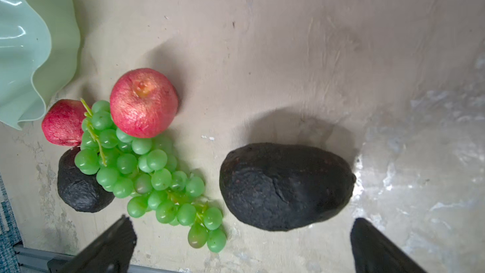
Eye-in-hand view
[request] Pick the farther one: the fruit bowl or the apple @ (143, 98).
[reply] The fruit bowl.
[request] Guess the length of the avocado @ (286, 186).
[reply] 3 inches.
